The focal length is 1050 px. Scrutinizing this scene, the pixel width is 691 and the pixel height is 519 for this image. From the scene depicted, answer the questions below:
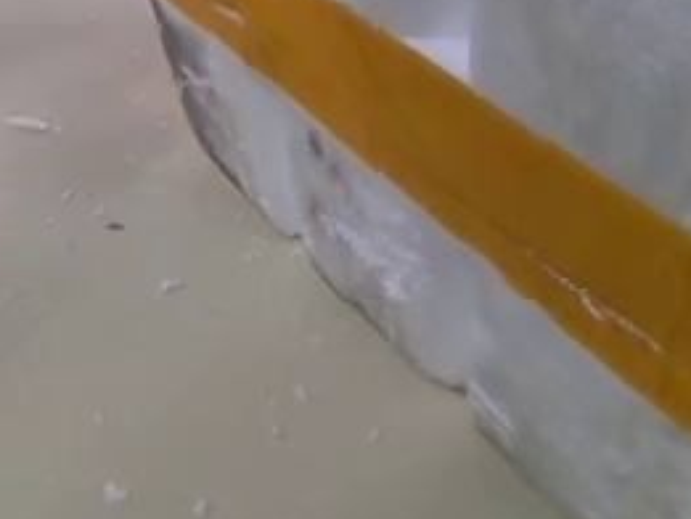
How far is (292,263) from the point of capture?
14.29 inches

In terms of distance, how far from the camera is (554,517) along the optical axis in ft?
0.97

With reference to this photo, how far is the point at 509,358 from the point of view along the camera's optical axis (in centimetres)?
26.7

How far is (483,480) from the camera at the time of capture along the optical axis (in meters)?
0.30

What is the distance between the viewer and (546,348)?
24.8cm

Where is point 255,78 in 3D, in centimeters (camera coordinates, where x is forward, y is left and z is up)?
(30.5, 2.6, 5.4)

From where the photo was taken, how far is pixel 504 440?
11.80 inches

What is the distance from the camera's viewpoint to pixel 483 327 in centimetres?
27.1

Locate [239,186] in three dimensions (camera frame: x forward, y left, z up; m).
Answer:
(0.378, 0.039, 0.027)

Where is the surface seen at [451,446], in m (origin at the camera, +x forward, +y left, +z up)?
(0.314, -0.029, -0.053)

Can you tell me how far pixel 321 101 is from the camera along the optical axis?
0.907ft

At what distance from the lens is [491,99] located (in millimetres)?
208
